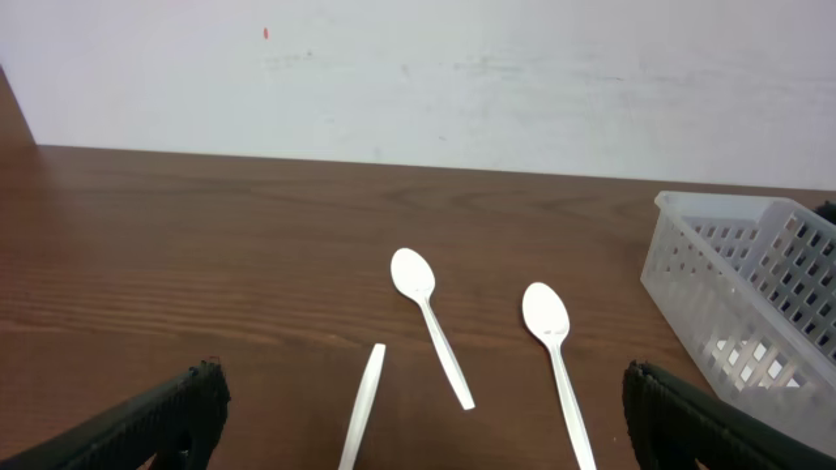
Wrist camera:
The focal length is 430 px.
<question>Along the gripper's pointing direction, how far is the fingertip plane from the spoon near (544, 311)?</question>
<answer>22.0 cm.</answer>
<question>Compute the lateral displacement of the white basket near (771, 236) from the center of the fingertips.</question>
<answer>31.6 cm to the right.</answer>
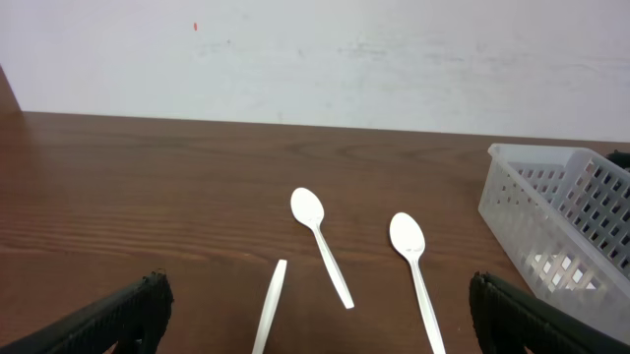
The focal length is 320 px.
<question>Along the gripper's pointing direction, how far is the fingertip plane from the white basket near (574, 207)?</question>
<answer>26.0 cm.</answer>
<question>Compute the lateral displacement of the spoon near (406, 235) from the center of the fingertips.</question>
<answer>9.9 cm to the right.</answer>
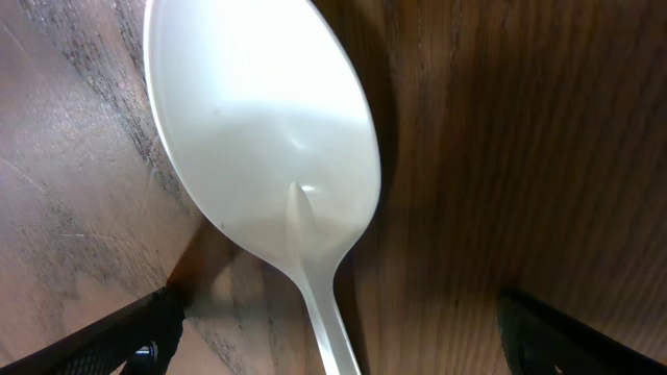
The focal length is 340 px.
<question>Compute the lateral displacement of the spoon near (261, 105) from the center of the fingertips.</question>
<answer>1.3 cm to the left.</answer>
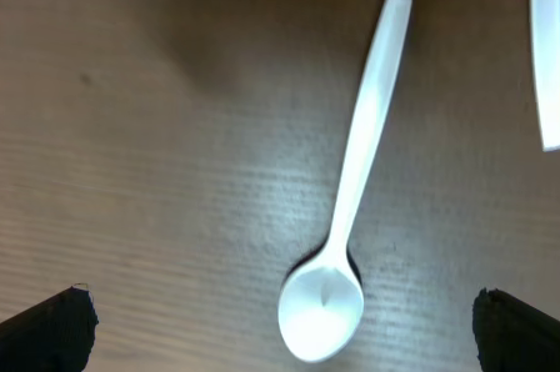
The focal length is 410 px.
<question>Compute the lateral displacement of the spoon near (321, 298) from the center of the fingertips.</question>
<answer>2.0 cm to the right.</answer>
